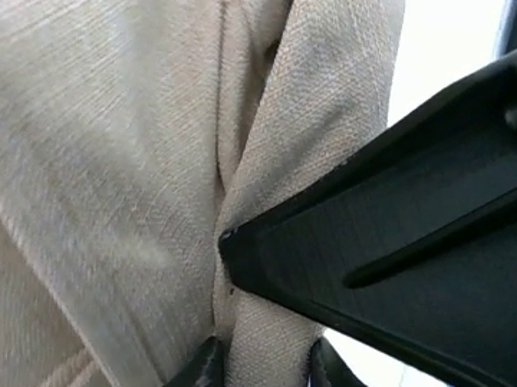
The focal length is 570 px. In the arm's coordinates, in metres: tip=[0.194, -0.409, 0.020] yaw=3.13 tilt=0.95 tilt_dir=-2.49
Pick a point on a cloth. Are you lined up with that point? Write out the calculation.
Cloth: at (45, 109)
Spot straight below the gripper: (261, 343)
Gap right in the picture: about -0.047 m
Gap up in the picture: about 0.062 m
Picture right, in the arm's axes = (cos(yaw), sin(yaw)) = (cos(3.13), sin(3.13)) = (-1.000, 0.012)
Picture up, in the arm's axes = (-sin(yaw), cos(yaw)) = (-0.012, -1.000)
Move = gap right * picture right + gap up * picture up = -0.047 * (-1.000, 0.012) + 0.062 * (-0.012, -1.000) = (0.046, -0.063) m
Goal = tip + move = (0.194, -0.409) + (0.046, -0.063) = (0.240, -0.472) m
Length of the move = sqrt(0.046^2 + (-0.063)^2) = 0.078 m
Lined up (within 0.02 m)? 0.078 >= 0.02, so no
